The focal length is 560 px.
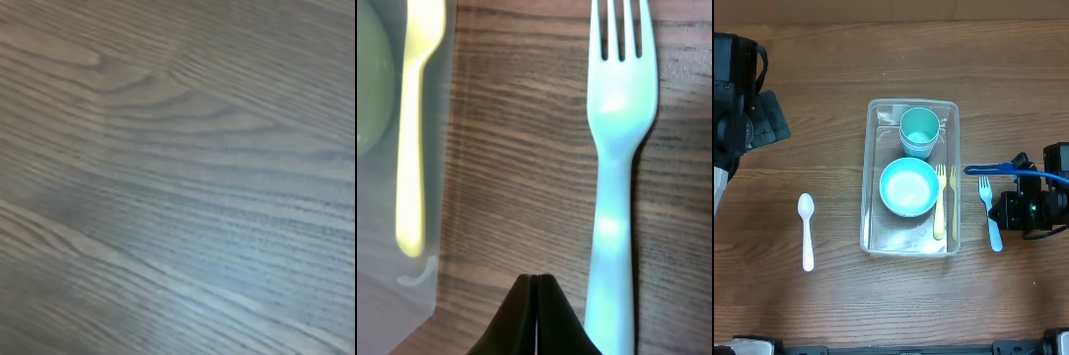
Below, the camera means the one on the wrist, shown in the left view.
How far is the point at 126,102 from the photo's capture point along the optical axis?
1.310ft

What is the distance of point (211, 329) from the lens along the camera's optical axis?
375 mm

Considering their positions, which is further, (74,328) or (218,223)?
(218,223)

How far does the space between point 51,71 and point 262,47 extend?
149mm

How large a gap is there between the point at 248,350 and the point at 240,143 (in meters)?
0.139

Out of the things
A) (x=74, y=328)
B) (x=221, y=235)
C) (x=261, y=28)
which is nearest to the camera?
(x=74, y=328)

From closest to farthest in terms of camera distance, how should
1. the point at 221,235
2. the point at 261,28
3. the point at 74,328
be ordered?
1. the point at 74,328
2. the point at 221,235
3. the point at 261,28

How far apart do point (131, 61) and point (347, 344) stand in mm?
239

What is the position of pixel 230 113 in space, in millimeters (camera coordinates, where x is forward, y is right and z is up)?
(406, 34, 44)

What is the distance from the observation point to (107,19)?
41.0cm

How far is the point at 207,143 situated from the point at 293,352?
0.150 meters

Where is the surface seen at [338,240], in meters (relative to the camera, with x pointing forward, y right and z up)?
(0.397, 0.104, -0.043)

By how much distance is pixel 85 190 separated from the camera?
0.384 meters

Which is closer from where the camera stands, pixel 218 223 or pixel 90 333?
pixel 90 333

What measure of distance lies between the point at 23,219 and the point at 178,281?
0.114 metres

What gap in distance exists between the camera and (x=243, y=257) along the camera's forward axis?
1.271 feet

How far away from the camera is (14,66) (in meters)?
0.395

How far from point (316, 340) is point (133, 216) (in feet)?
0.474

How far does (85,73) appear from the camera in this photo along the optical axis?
0.400 m

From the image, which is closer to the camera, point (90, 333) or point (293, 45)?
point (90, 333)

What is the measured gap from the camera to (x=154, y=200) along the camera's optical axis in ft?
1.273

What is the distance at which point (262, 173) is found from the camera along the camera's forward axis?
1.314 ft

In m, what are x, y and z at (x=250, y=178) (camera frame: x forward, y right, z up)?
(0.399, 0.047, -0.001)
